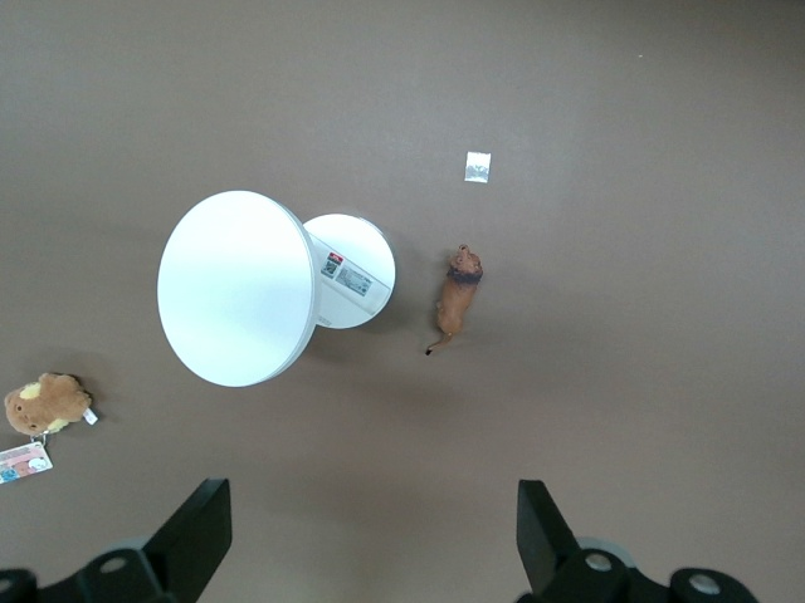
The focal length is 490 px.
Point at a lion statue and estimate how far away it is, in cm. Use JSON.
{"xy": [458, 298], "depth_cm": 47.7}
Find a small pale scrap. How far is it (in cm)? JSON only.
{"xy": [477, 167], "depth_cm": 50.6}
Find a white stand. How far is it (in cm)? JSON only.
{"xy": [351, 254], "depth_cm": 48.9}
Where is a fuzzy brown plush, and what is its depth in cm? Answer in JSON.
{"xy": [45, 401], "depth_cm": 53.3}
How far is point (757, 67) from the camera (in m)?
0.48
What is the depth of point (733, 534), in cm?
58.1
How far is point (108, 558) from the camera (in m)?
0.10
